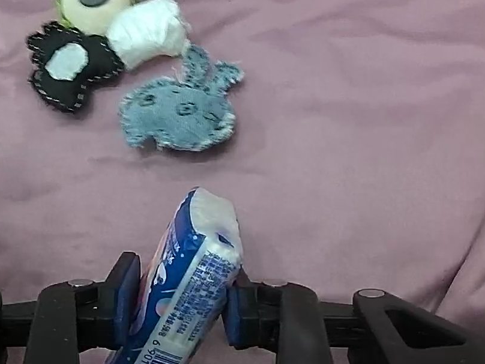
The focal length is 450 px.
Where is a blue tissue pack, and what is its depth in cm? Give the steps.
Position in the image: (187, 300)
Edge pixels: (146, 285), (216, 318)
Apparent size = √((216 - 146)² + (318 - 285)²) = 77 px
Physical size ≈ 1.9 cm
Depth = focal length × physical size / apparent size = 450 × 1.9 / 77 = 11.1 cm
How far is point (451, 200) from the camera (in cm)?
18.9
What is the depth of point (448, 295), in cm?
16.4
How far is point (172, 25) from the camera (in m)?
0.255
